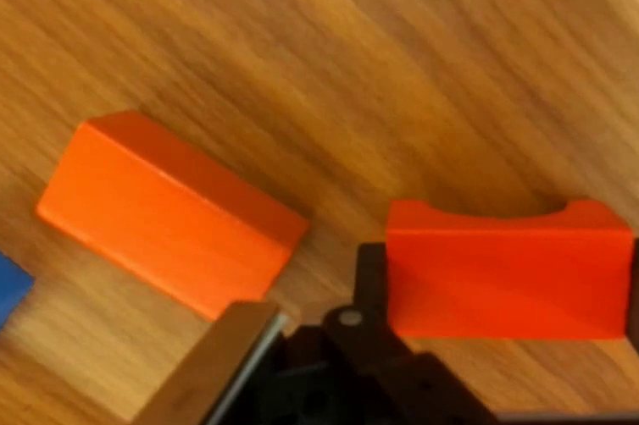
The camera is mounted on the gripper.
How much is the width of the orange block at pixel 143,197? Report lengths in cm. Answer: Just about 3.6 centimeters.
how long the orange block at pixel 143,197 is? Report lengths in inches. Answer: It comes to about 2.3 inches.
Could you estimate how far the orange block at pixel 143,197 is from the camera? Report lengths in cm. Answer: Depth: 15.1 centimeters.
